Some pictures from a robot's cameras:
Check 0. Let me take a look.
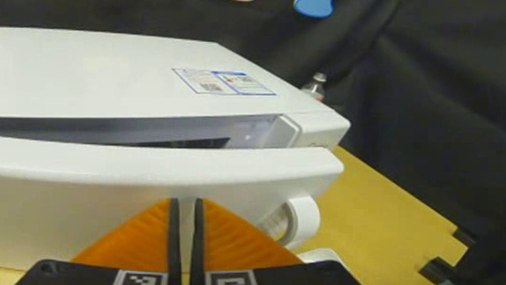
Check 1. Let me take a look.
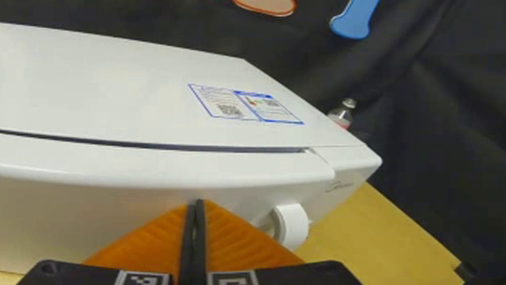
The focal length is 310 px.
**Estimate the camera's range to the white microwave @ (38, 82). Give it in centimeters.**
approximately 15.4 centimeters

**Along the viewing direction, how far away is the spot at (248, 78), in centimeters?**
approximately 32.0 centimeters

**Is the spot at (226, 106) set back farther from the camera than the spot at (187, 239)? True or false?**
true

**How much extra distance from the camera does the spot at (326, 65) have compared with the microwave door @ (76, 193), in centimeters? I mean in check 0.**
approximately 62.3 centimeters

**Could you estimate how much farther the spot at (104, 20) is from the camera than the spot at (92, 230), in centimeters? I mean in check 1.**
approximately 26.4 centimeters

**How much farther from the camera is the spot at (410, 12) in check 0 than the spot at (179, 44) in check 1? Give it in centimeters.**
20.4 centimeters

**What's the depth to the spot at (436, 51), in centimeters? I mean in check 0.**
approximately 71.6 centimeters

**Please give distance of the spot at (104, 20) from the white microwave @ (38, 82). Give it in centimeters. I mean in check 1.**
approximately 32.3 centimeters

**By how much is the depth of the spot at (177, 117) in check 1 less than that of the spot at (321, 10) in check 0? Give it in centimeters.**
43.9 centimeters

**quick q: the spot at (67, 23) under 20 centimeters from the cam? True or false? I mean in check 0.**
false

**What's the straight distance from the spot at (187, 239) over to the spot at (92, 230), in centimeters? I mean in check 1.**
approximately 6.6 centimeters

